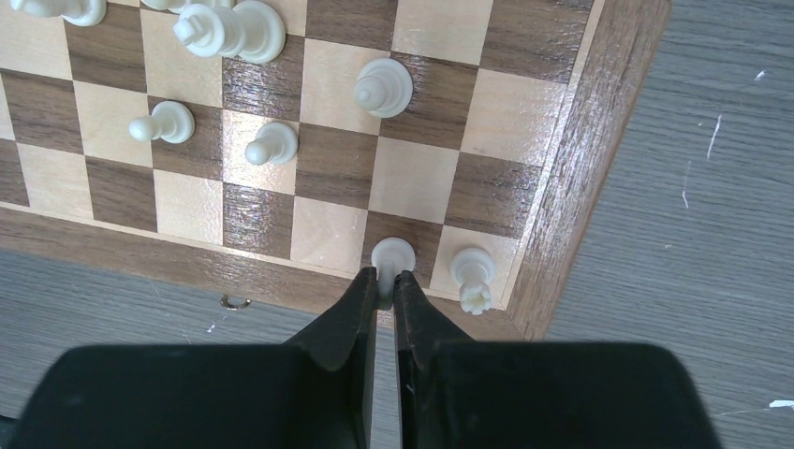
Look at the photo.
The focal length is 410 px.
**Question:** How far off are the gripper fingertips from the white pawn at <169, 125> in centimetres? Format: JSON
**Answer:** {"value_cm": 9.7}

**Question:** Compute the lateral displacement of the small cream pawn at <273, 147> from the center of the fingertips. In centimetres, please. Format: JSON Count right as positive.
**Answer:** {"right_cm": -3.9}

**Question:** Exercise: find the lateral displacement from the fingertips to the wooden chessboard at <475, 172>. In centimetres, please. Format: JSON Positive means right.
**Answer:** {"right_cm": 3.4}

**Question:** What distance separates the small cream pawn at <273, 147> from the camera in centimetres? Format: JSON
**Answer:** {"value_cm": 14.4}

